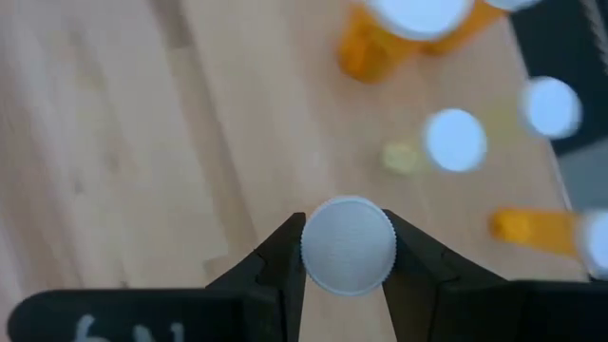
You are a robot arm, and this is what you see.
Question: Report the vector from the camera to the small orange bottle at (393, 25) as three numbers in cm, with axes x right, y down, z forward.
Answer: (3.3, -5.7, 11.9)

